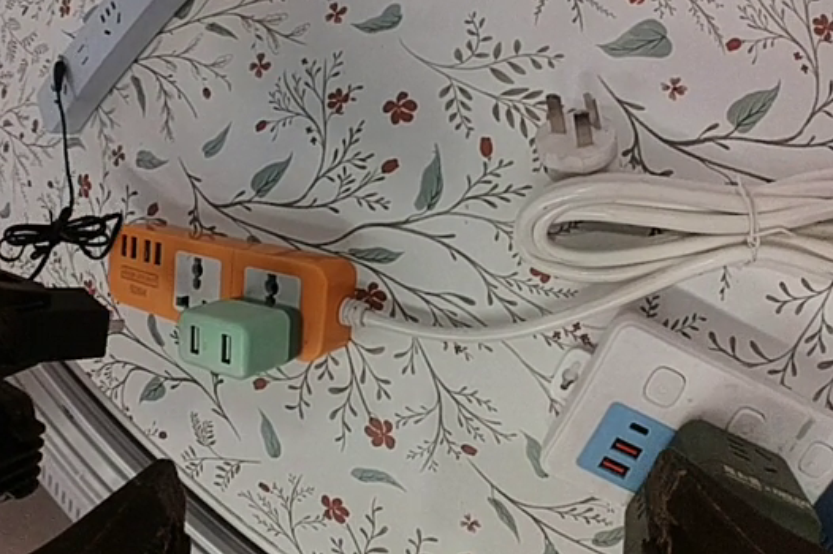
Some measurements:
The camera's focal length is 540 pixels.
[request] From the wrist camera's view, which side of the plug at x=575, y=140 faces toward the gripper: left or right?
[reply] left
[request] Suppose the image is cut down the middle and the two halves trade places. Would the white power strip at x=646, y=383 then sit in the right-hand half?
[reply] no
